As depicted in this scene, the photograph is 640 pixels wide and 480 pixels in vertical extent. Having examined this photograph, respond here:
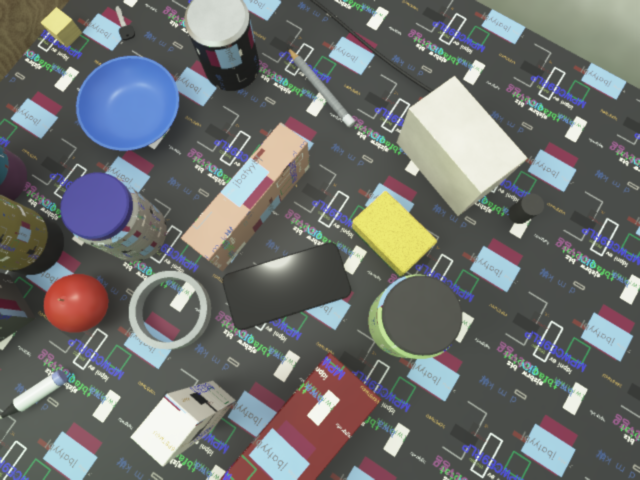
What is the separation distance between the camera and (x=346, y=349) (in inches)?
23.90

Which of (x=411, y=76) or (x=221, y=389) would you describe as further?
(x=411, y=76)

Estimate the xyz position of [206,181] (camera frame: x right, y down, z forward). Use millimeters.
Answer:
(-145, -75, 652)

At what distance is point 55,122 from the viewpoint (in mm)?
670

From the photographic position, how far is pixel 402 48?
0.691 meters

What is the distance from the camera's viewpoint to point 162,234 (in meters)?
0.618

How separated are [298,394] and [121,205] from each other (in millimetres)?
265

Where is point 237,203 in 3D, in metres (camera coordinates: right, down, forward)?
(-0.091, -0.040, 0.561)

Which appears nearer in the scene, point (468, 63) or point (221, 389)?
point (221, 389)

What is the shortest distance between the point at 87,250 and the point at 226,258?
18.1 cm

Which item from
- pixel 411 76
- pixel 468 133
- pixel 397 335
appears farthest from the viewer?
pixel 411 76

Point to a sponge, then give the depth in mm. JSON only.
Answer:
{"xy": [393, 233], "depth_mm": 599}

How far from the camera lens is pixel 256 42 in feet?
2.276

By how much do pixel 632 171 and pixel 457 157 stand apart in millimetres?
270

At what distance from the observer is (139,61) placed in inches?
25.87

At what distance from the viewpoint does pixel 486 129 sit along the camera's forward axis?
56.1 cm

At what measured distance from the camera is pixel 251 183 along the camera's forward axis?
0.566 meters

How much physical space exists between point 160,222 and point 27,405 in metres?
0.256

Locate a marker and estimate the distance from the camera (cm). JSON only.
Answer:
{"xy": [35, 393], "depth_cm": 58.1}
